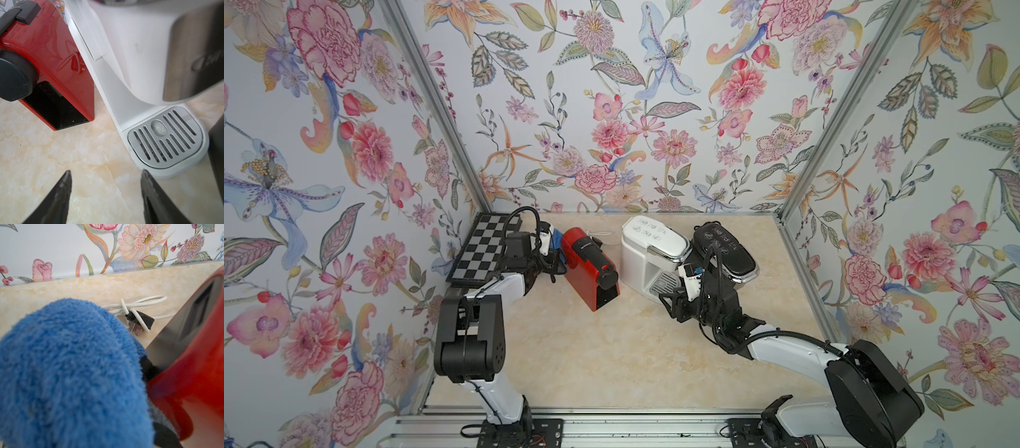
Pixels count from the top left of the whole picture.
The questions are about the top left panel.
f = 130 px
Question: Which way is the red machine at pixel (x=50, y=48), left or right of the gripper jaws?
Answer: left

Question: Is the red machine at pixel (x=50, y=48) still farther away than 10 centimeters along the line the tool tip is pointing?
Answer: yes

